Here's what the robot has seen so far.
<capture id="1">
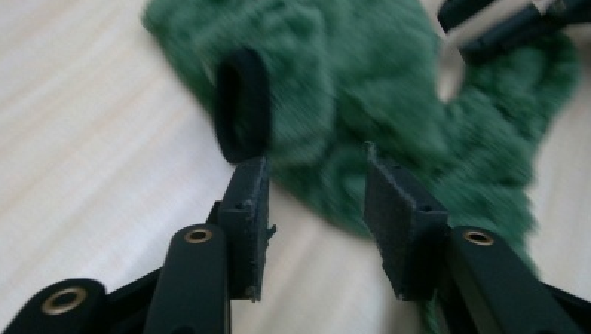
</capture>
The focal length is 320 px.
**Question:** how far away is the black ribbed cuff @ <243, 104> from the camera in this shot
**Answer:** Roughly 15.6 centimeters.

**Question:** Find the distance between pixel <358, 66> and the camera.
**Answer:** 16.1 centimeters or so.

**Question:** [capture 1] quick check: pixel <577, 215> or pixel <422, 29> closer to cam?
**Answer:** Pixel <422, 29> is the nearer one.

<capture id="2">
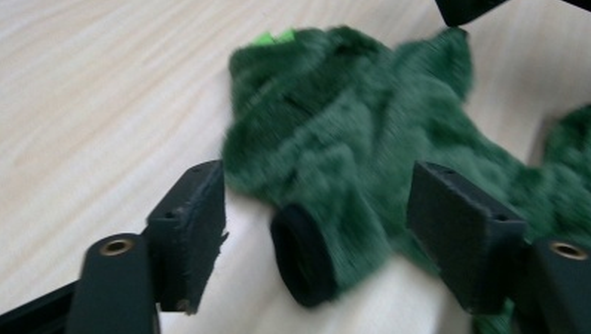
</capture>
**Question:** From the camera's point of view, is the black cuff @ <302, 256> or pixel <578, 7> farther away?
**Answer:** pixel <578, 7>

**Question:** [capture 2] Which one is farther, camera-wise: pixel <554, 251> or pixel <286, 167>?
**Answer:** It's pixel <286, 167>.

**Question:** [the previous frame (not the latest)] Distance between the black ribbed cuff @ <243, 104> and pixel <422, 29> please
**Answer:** They're about 9.8 centimeters apart.

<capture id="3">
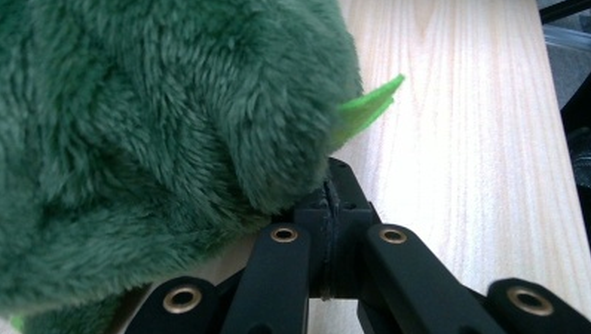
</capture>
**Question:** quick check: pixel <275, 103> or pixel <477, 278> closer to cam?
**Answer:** Should be pixel <275, 103>.

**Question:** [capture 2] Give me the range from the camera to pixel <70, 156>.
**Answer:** Depth: 18.6 centimeters.

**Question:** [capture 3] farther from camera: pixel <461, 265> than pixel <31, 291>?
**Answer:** yep

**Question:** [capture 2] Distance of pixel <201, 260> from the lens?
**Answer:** Close to 7.8 centimeters.

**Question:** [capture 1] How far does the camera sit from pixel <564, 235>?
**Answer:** Approximately 18.7 centimeters.

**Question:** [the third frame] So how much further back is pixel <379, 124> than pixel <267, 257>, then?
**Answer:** About 7.9 centimeters.

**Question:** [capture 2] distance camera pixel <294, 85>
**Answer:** It's 18.8 centimeters away.

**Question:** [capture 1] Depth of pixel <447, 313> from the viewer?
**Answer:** Roughly 7.1 centimeters from the viewpoint.

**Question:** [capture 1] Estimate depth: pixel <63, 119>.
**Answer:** Maybe 18.0 centimeters.

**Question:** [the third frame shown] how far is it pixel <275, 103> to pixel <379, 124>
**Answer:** Roughly 8.7 centimeters in a straight line.

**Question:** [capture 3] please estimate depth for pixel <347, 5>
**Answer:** Looks like 17.4 centimeters.

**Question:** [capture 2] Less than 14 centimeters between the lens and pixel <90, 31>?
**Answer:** nope

